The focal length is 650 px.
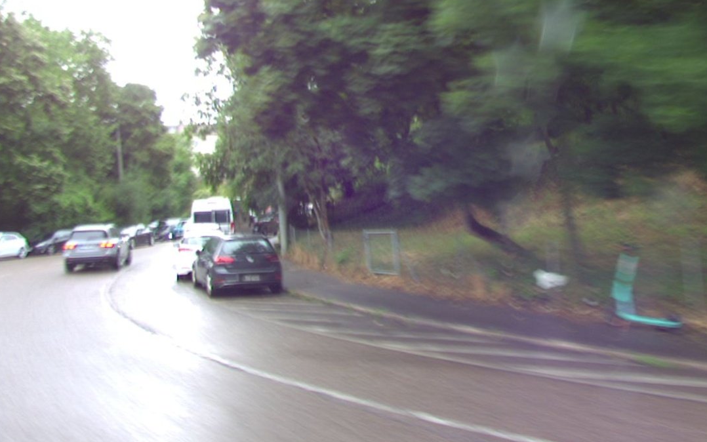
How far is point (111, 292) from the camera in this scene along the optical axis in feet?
64.1

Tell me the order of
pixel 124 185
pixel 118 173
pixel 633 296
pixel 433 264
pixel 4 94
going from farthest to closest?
pixel 118 173
pixel 124 185
pixel 4 94
pixel 433 264
pixel 633 296

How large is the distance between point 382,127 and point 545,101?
3.58 m

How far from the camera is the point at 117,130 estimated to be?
58.9 metres

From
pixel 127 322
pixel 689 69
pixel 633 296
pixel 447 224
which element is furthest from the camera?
pixel 447 224

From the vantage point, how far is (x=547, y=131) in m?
10.4

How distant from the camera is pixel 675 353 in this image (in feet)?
27.1

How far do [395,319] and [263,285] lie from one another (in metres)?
4.62

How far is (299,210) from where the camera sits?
90.7 ft

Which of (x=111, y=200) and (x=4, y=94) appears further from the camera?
(x=111, y=200)

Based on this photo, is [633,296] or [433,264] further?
[433,264]

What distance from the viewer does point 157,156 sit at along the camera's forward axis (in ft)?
197

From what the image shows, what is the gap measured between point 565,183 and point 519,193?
0.90m

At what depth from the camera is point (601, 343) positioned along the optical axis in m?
9.06

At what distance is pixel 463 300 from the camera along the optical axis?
506 inches

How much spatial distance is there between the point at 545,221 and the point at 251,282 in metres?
9.93

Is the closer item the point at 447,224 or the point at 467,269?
the point at 467,269

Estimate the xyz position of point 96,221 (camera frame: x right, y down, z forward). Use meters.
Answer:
(-20.22, 0.11, 53.01)

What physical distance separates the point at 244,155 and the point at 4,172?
21822 millimetres

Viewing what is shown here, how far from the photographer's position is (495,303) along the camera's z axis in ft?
39.5

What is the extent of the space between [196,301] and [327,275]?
396cm

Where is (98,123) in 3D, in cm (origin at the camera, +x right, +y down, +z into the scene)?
(-2215, -823, 5860)

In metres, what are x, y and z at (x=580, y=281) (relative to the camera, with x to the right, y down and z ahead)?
(3.86, 1.00, 10.88)
